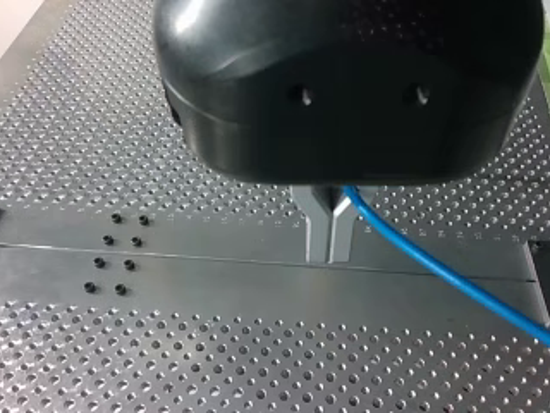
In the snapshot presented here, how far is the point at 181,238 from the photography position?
563mm

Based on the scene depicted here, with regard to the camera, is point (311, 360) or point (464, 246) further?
point (464, 246)

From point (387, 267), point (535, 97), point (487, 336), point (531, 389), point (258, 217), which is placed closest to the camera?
point (531, 389)

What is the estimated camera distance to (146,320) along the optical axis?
49.5cm

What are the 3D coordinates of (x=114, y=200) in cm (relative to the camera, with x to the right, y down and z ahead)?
(-18.2, -0.7, 60.0)

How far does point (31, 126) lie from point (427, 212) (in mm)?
506

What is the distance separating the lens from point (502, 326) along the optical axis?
1.606 ft

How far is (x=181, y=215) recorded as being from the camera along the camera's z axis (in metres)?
0.585

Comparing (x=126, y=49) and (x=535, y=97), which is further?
(x=126, y=49)

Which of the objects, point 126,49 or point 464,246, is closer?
point 464,246

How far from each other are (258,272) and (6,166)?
341 mm

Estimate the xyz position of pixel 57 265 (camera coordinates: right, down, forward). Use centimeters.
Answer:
(-22.1, 6.1, 53.9)

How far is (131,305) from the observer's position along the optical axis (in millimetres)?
507

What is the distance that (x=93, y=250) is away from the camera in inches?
21.75

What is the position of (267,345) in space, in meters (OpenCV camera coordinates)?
(-0.007, 0.127, 0.478)

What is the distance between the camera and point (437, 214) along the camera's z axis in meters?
0.586

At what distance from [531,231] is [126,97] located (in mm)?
542

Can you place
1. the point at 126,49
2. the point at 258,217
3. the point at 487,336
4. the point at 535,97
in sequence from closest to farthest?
the point at 487,336 → the point at 258,217 → the point at 535,97 → the point at 126,49

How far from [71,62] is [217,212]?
0.373m

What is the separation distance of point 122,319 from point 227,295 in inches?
3.96

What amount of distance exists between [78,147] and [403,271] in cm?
42.1

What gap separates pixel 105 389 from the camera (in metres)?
0.449

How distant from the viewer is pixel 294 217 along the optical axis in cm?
58.2
